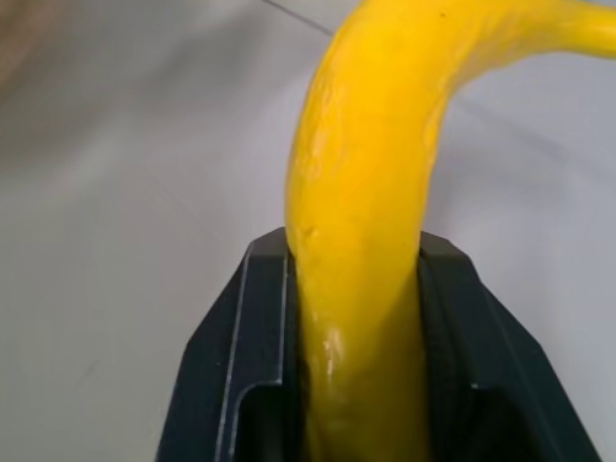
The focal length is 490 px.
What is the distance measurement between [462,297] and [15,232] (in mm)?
131

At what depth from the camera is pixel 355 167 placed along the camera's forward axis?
7.2cm

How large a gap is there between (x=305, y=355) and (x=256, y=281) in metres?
0.012

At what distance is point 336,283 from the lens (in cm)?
6.7

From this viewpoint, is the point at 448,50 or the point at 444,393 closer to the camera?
the point at 444,393

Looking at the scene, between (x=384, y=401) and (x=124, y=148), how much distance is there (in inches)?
5.43

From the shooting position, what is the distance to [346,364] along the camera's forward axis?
0.064 meters

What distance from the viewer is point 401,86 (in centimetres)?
7.8

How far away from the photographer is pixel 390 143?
74 millimetres

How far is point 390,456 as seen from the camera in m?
0.063

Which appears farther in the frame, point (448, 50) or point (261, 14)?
point (261, 14)

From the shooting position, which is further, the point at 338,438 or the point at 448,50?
the point at 448,50

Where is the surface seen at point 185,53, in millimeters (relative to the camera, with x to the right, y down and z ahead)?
(-53, -76, 205)

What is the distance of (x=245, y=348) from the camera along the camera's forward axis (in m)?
0.059

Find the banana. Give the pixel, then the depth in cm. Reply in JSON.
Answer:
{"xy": [400, 162], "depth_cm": 7.4}

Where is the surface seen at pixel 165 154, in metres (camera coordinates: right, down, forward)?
(-0.051, -0.028, 0.172)

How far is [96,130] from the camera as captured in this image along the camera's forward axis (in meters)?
0.168
